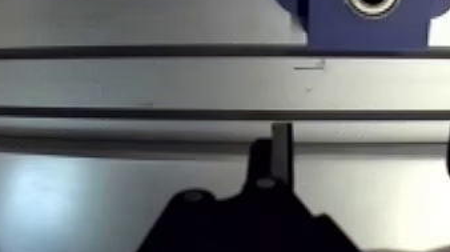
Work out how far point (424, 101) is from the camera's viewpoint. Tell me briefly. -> It's 34.0 centimetres away.
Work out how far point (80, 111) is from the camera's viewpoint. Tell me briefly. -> It's 38.0 centimetres away.
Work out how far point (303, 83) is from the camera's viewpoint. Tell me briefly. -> It's 34.3 centimetres away.
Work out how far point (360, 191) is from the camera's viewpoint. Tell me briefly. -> It's 38.0 centimetres away.
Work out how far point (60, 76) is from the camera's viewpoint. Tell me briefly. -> It's 36.3 centimetres away.
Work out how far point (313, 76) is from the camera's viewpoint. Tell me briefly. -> It's 34.0 centimetres away.
